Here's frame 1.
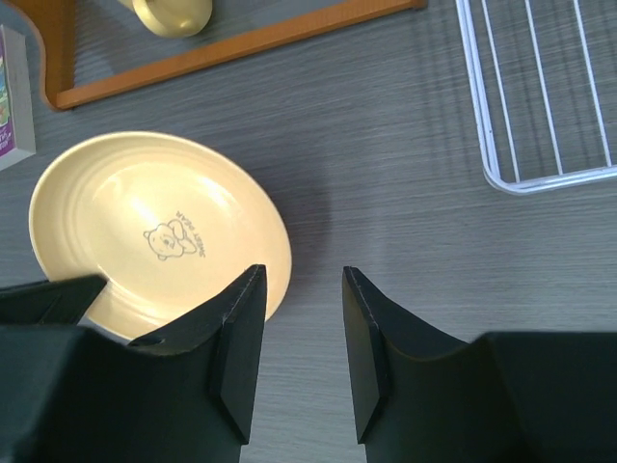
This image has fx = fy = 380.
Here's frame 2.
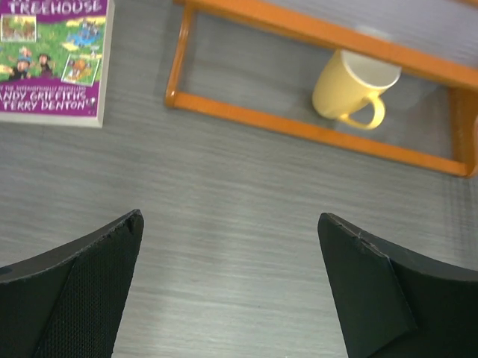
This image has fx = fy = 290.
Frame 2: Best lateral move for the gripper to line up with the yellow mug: right.
